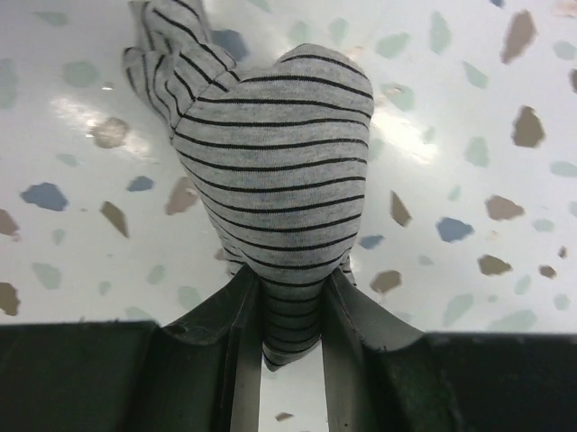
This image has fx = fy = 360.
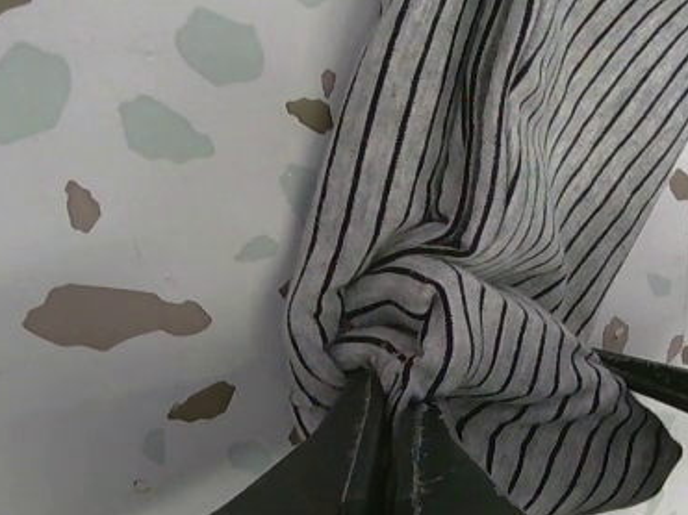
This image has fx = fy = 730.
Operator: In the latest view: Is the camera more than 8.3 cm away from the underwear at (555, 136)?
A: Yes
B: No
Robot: A
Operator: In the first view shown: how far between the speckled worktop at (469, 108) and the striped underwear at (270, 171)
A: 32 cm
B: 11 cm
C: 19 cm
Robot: B
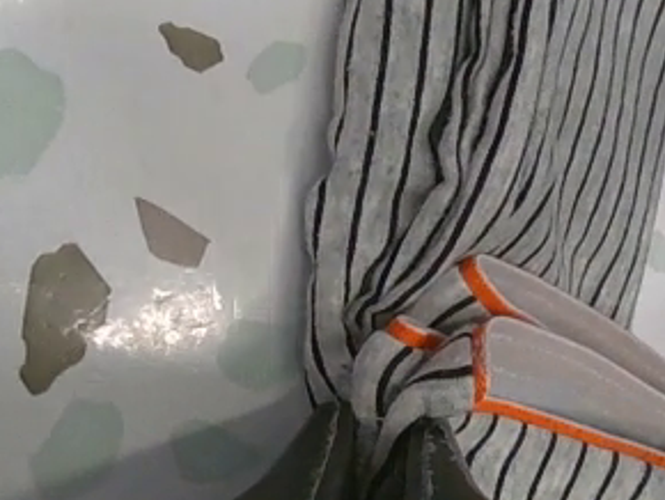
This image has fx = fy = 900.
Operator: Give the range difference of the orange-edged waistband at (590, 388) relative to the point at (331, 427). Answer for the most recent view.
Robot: 2 cm
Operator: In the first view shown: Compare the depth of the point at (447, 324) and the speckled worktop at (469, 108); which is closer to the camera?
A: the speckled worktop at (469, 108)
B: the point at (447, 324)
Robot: A
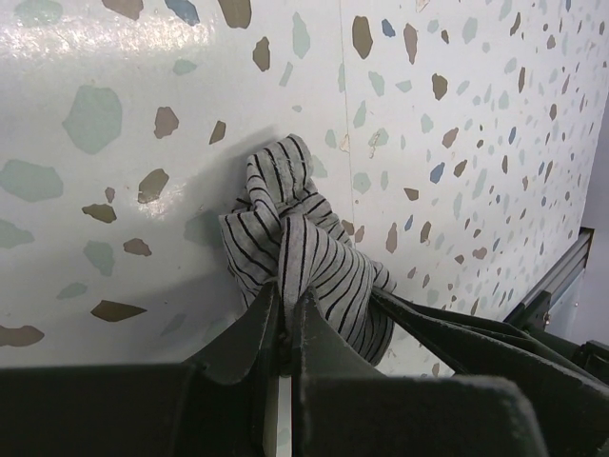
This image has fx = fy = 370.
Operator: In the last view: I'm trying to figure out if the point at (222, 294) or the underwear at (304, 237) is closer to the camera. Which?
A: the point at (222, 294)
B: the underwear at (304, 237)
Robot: B
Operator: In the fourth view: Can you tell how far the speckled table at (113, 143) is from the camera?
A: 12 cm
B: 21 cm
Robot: A
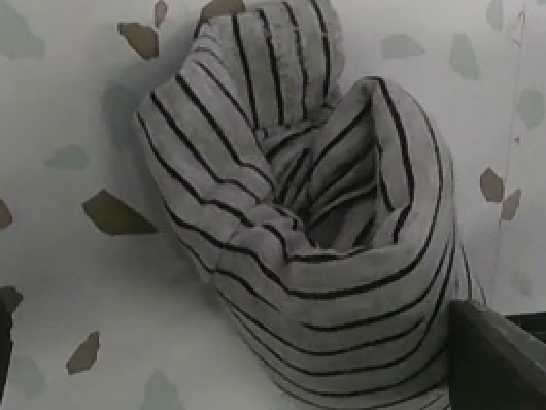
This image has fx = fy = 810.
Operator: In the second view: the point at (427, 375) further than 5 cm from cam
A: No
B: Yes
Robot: B
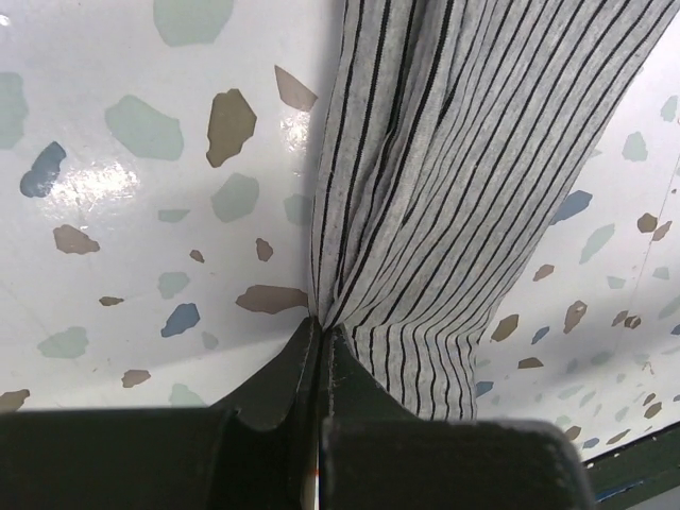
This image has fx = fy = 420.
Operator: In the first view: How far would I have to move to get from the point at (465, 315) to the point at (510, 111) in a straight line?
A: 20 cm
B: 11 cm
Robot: B
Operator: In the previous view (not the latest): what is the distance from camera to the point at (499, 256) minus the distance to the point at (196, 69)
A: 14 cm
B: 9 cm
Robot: B
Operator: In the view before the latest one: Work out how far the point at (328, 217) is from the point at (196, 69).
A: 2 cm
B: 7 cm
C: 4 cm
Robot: C
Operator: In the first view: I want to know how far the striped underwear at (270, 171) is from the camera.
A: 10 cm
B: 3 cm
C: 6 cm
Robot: A
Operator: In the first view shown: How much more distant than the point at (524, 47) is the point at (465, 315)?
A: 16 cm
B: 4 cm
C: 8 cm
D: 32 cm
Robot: B
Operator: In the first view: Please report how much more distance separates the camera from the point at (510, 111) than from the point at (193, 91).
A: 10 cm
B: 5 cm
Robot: B
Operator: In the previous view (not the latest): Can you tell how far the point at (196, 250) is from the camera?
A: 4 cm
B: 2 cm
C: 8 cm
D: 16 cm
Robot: D
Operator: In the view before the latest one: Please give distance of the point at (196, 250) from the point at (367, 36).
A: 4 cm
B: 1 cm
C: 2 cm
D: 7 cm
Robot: D
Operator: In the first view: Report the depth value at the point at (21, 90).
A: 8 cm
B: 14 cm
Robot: B
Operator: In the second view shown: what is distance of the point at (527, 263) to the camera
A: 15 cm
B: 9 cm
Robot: A
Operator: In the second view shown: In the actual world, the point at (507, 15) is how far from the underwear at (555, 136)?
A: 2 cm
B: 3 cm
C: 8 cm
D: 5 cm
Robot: B
